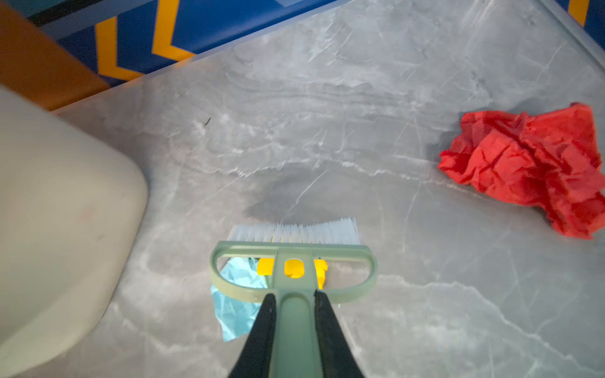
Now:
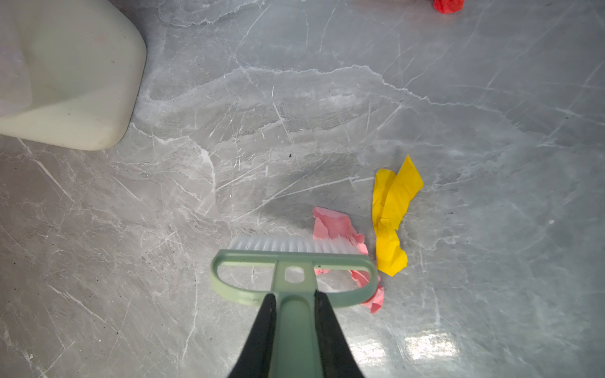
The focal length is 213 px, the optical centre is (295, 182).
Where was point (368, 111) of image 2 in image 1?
[490, 363]
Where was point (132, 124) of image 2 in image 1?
[114, 307]
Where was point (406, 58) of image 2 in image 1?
[528, 289]
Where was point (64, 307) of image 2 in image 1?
out of view
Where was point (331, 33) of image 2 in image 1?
[415, 228]
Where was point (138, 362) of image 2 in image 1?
out of view
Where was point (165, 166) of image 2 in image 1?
out of view
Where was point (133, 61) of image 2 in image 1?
[129, 220]
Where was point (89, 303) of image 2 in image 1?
out of view
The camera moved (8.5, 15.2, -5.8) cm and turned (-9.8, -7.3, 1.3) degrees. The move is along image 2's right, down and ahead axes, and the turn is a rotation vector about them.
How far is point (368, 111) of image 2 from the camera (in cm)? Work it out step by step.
Match in image 1: (490, 363)
Lens distortion: small, but non-square pixels can throw off triangulation
Depth ≈ 20.3 cm
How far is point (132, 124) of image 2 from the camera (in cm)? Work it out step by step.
Match in image 1: (114, 307)
Lens distortion: small, but non-square pixels can throw off triangulation
Depth ≈ 29.6 cm
